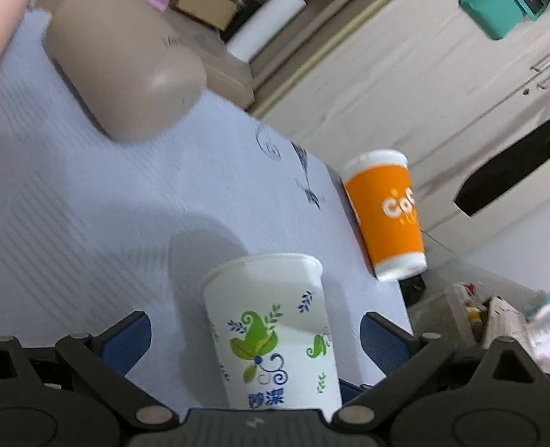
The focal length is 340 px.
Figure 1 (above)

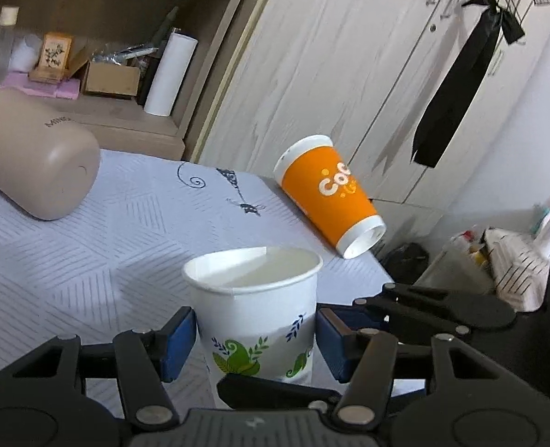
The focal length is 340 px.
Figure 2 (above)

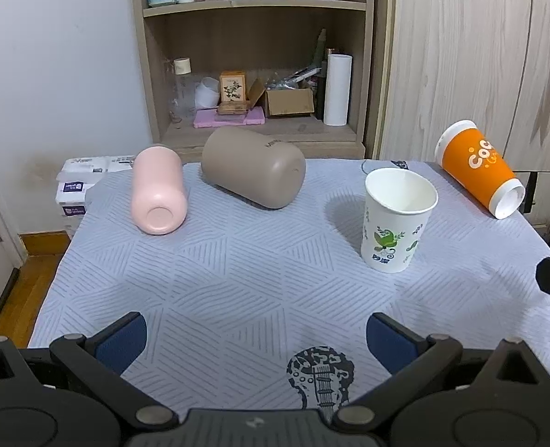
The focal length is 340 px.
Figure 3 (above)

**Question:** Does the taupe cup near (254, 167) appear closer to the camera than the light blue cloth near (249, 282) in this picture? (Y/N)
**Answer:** N

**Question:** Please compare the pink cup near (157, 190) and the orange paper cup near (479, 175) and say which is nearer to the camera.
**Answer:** The pink cup

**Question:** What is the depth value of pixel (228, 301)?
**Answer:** ~288mm

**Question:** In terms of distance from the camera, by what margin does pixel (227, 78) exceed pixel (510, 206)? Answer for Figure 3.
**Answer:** ~467mm

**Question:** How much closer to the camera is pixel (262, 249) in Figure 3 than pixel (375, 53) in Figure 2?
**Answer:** 316mm

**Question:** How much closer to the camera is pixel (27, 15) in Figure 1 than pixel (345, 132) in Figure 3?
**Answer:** 621mm

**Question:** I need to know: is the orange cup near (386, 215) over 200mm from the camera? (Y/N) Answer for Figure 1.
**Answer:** Y

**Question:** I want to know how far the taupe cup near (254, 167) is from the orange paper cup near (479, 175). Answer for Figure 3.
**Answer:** ~300mm

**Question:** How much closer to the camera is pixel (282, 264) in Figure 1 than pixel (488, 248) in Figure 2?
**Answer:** 466mm

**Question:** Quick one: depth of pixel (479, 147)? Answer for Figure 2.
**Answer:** ~1161mm

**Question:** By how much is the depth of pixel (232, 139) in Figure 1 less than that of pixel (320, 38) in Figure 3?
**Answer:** 557mm

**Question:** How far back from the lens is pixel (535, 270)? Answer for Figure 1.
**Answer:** ~1059mm

